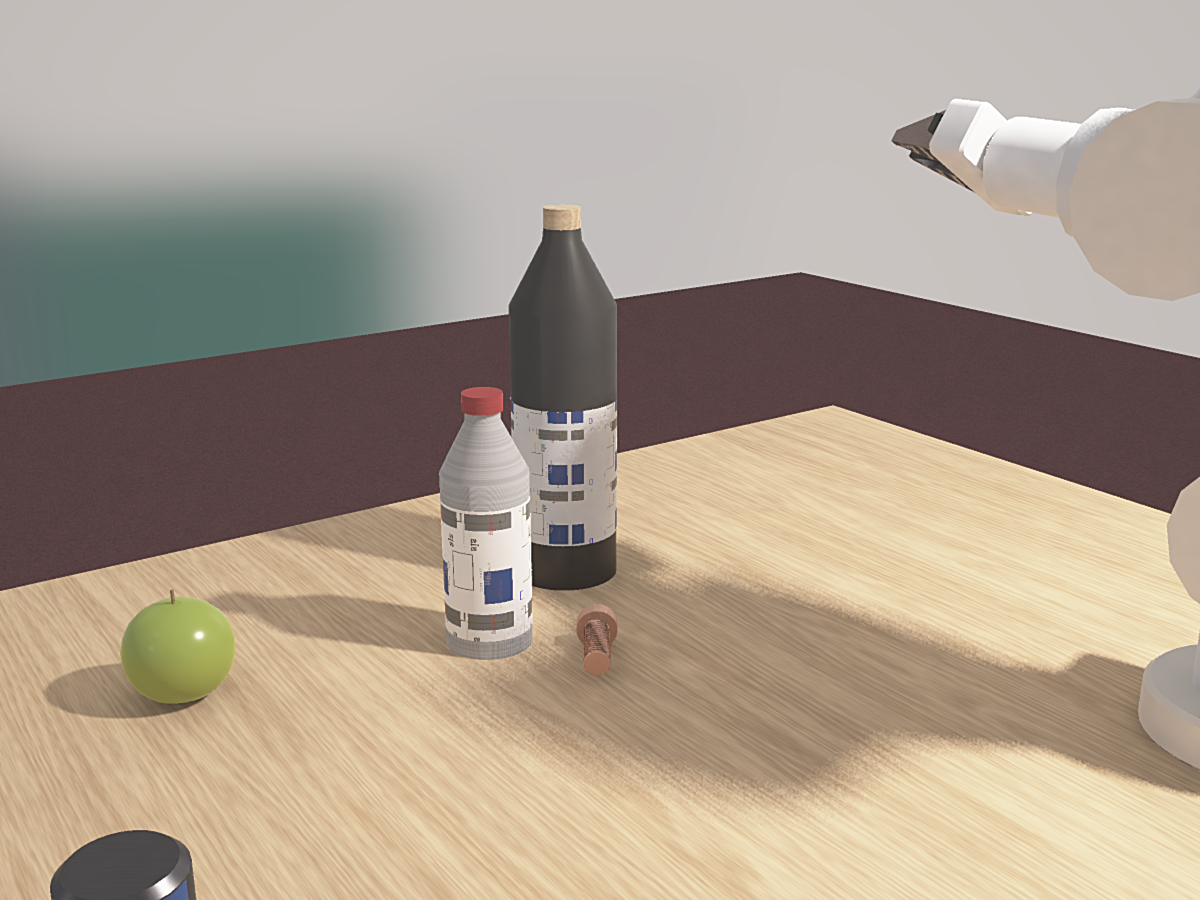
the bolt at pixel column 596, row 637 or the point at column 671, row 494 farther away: The point at column 671, row 494
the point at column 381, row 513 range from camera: 125 centimeters
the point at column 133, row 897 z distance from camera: 49 centimeters
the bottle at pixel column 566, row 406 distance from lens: 103 centimeters
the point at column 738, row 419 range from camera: 441 centimeters
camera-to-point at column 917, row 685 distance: 93 centimeters
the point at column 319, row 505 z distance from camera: 363 centimeters
